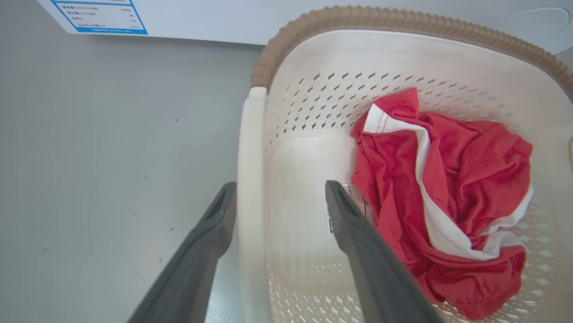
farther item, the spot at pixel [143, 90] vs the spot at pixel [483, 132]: the spot at pixel [143, 90]
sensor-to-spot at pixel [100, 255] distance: 22.1 centimetres
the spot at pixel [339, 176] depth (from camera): 26.6 centimetres
